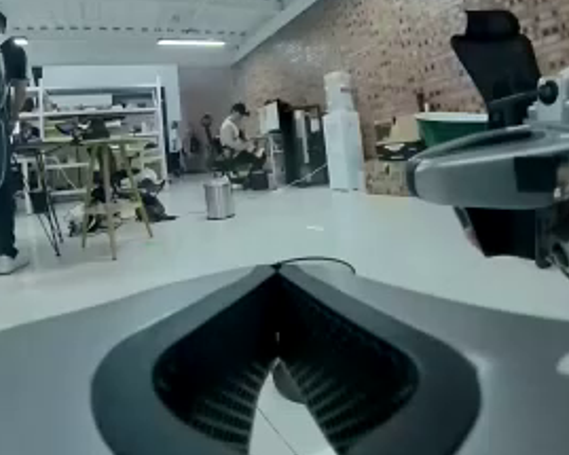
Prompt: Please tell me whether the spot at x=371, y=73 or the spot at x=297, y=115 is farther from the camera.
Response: The spot at x=297, y=115.

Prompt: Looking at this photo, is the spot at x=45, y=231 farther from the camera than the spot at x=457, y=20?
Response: Yes

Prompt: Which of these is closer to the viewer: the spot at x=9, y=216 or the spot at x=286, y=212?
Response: The spot at x=9, y=216, by the look of it.

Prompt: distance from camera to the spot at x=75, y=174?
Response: 14.9 ft.

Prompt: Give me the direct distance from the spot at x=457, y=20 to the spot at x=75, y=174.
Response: I'd say 18.0 ft.

